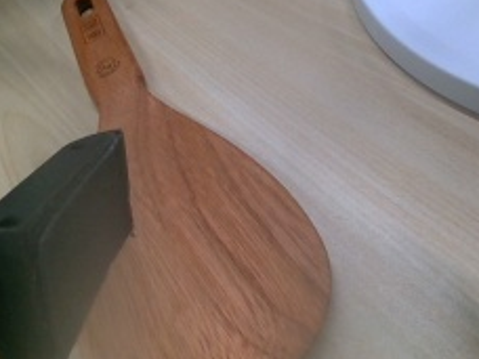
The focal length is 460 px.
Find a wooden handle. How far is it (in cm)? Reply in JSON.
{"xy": [103, 55], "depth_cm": 20.8}
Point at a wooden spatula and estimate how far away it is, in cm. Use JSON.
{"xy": [213, 301], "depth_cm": 13.0}
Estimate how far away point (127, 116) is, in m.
0.183
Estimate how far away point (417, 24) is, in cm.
17.4
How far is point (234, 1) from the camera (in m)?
0.226
